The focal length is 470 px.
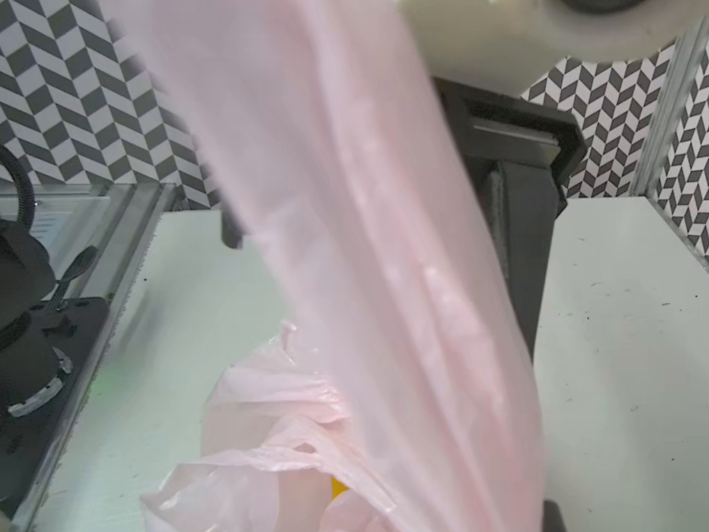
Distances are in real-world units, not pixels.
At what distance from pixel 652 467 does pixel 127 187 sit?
28.19 inches

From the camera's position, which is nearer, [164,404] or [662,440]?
[662,440]

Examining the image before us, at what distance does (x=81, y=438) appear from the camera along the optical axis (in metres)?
0.47

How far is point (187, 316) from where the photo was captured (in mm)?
561

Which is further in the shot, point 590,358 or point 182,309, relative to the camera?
point 182,309

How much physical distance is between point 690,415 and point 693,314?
159mm

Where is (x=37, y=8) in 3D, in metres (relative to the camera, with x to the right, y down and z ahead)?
(-0.310, -0.253, 0.632)

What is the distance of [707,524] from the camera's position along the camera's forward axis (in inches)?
12.72

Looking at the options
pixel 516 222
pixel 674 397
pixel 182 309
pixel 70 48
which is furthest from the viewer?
pixel 70 48

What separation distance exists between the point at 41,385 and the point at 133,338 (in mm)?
79

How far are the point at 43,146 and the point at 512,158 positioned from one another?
732 mm

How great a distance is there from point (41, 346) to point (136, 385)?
0.07 meters

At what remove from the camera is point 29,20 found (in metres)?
0.64

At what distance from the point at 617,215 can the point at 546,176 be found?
671 mm

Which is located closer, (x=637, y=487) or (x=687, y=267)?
(x=637, y=487)

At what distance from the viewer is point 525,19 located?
64mm

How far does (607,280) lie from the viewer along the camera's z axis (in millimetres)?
555

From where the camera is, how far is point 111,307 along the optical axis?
567 millimetres

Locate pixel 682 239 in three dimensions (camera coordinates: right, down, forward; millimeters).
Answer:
(506, -41, 620)

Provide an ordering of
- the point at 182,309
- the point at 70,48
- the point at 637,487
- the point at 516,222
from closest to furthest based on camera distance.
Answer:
the point at 516,222 < the point at 637,487 < the point at 182,309 < the point at 70,48

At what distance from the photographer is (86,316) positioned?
554 millimetres

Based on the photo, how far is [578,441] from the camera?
39.5cm

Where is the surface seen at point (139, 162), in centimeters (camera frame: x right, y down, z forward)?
(-26.0, -12.5, 73.4)
